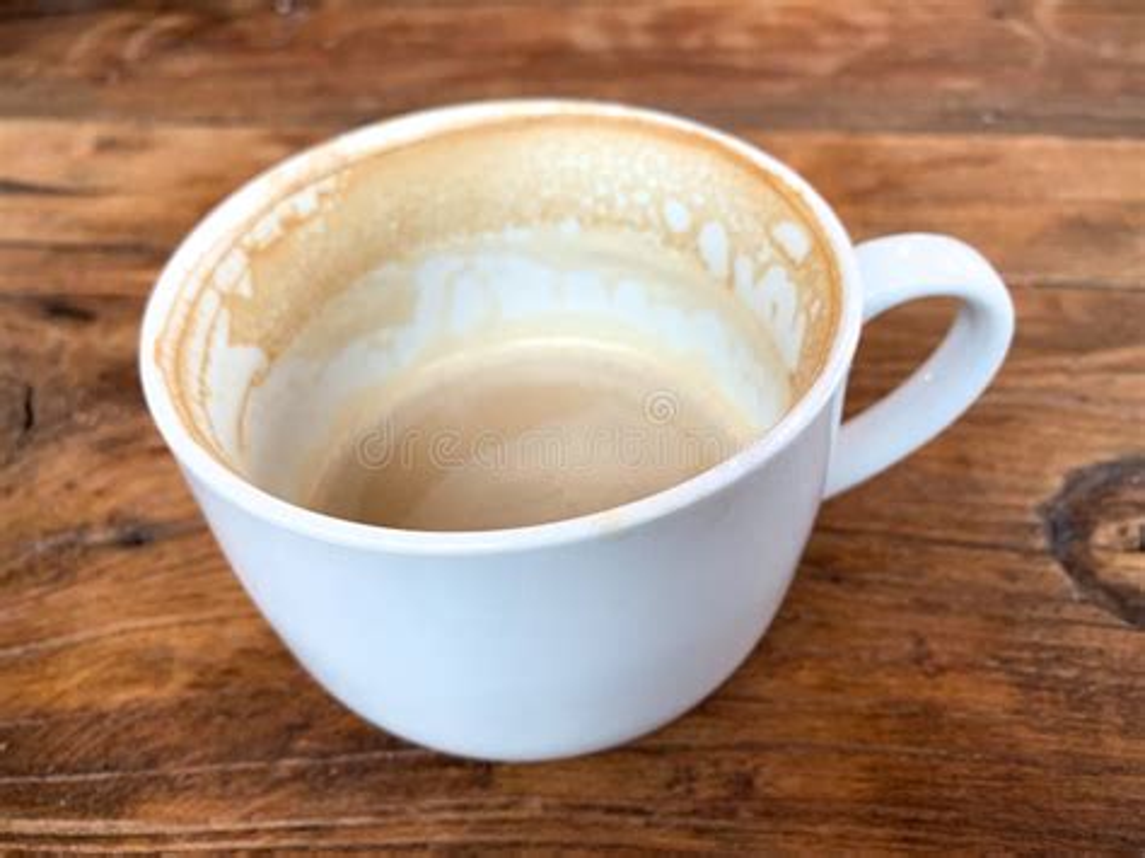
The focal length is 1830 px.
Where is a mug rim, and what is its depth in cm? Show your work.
Pixel: (508, 535)
Edge pixels: (146, 354), (856, 317)
Apparent size = √((856 − 146)² + (354 − 317)²) = 711 px
Physical size ≈ 9.4 cm
Distance = focal length × physical size / apparent size = 1830 × 9.4 / 711 = 24.2 cm
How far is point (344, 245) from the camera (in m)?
0.315
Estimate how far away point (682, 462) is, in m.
0.305
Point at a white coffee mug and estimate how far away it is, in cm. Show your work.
Pixel: (561, 581)
Edge pixels: (206, 516), (996, 370)
Apparent size = √((996 − 206)² + (516 − 370)²) = 803 px
Physical size ≈ 10.7 cm
Distance = focal length × physical size / apparent size = 1830 × 10.7 / 803 = 24.4 cm
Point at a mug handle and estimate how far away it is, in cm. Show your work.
Pixel: (943, 368)
Edge pixels: (832, 496), (962, 242)
Apparent size = √((962 − 832)² + (496 − 242)²) = 285 px
Physical size ≈ 4.2 cm
Distance = focal length × physical size / apparent size = 1830 × 4.2 / 285 = 27.0 cm
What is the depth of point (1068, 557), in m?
0.290
